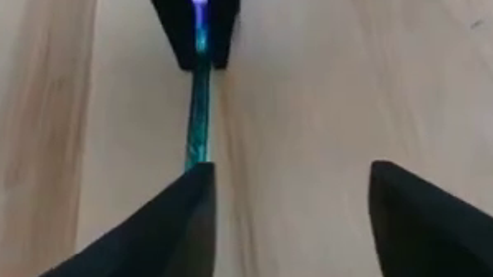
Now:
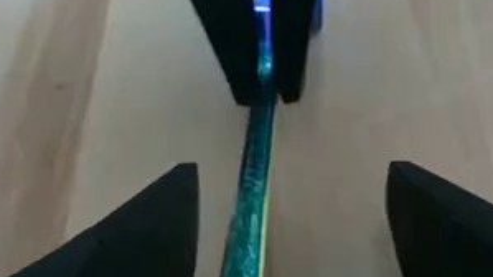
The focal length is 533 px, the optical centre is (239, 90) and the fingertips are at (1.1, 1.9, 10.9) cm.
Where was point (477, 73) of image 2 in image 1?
[407, 67]
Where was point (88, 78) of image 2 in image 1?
[84, 76]
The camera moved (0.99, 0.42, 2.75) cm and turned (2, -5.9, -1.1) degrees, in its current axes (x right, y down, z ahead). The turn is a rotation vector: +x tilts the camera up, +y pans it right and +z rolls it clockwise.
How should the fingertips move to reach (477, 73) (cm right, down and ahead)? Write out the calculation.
Same point in image 1: (407, 67)
Lens distortion: small
Corrected for the turn = (407, 67) rotated by (-2, 5.9, 1.1) degrees = (470, 89)
Disparity in y = 89 − 73 = 16 px
Pixels from centre = 89 − 90 = -1 px
Depth = (focal length × move down − pixels from centre × move ahead) ÷ disparity = (533 × 0.42 − (-1) × 2.75) ÷ 16 = (223.86 − (-2.75)) ÷ 16 = 226.61 ÷ 16 = 14.2 cm
Right of the camera = (x − centre x) × depth ÷ focal length = (477 − 239) × 14.2 ÷ 533 = 6.3 cm
Down from the camera = (y − centre y) × depth ÷ focal length = (73 − 90) × 14.2 ÷ 533 = -0.5 cm
Offset = (right, down, depth) − fingertips = (6.3, -0.5, 14.2) − (1.1, 1.9, 10.9) = (5.2, -2.4, 3.3) cm
Between the fingers? no
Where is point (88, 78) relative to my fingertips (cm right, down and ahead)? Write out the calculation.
Same point in image 1: (84, 76)
Lens distortion: small
Corrected for the turn = (84, 76) rotated by (-2, 5.9, 1.1) degrees = (142, 92)
Disparity in x = 142 − 88 = 54 px
Pixels from centre = 142 − 239 = -97 px
Depth = (focal length × move right − pixels from centre × move ahead) ÷ disparity = (533 × 0.99 − (-97) × 2.75) ÷ 54 = (527.67 − (-266.75)) ÷ 54 = 794.42 ÷ 54 = 14.7 cm
Right of the camera = (x − centre x) × depth ÷ focal length = (88 − 239) × 14.7 ÷ 533 = -4.2 cm
Down from the camera = (y − centre y) × depth ÷ focal length = (78 − 90) × 14.7 ÷ 533 = -0.3 cm
Offset = (right, down, depth) − fingertips = (-4.2, -0.3, 14.7) − (1.1, 1.9, 10.9) = (-5.3, -2.2, 3.8) cm
Between the fingers? no
